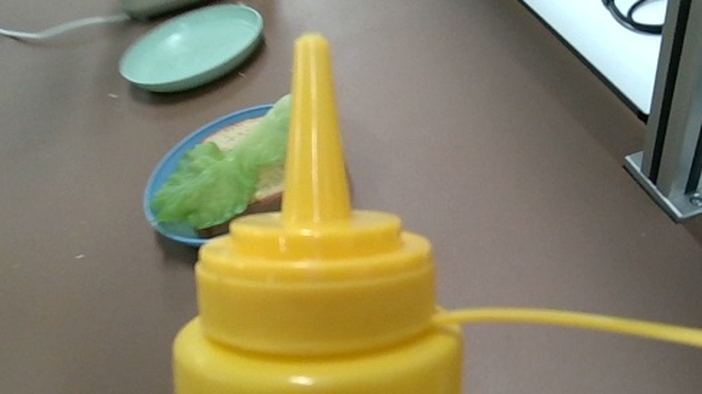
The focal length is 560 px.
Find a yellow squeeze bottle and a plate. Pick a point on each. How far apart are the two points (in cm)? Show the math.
Yellow squeeze bottle: pixel (318, 365), depth: about 8.4 cm
Plate: pixel (197, 48), depth: about 78.2 cm
Gap in the image plane: about 41.5 cm
Depth gap = 78.2 - 8.4 = 69.8 cm
Total distance = sqrt(gap in the image plane^2 + depth gap^2) = sqrt(41.5^2 + 69.8^2) = 81.2 cm
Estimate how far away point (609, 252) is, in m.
0.415
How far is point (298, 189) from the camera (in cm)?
9.2
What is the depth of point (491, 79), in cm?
59.7
